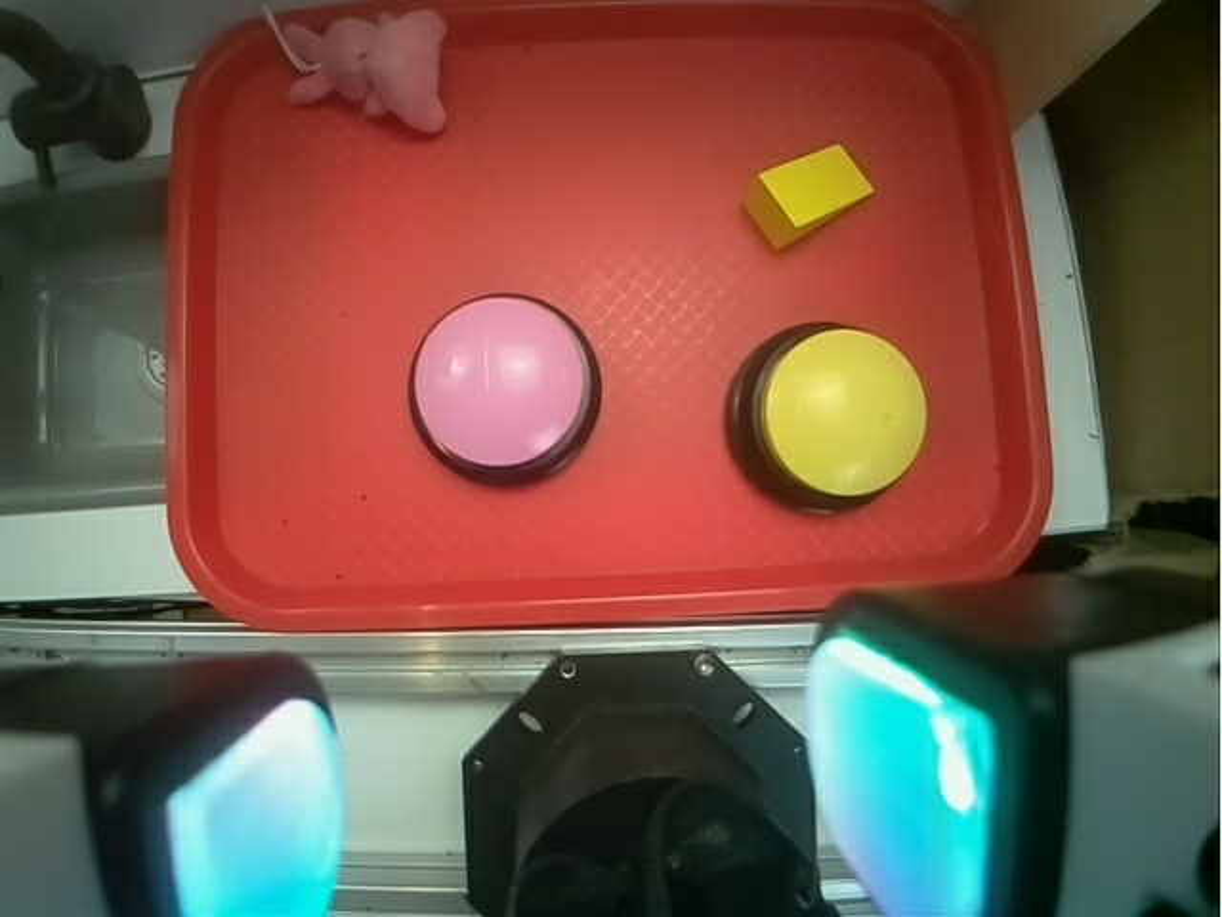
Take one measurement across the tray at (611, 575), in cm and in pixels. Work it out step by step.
Physical size: about 43.2 cm
Edges: (169, 320), (1033, 302)
Size in the image = sqrt((1033 - 169)^2 + (320 - 302)^2) = 864 px
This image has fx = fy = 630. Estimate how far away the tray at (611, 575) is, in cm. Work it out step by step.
Distance = focal length * physical size / size in the image = 630 * 43.2 / 864 = 31.5 cm
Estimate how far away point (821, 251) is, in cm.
31.6
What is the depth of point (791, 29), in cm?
32.2
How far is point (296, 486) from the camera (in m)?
0.314
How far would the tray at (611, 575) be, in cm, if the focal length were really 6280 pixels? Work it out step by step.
Distance = focal length * physical size / size in the image = 6280 * 43.2 / 864 = 314.0 cm
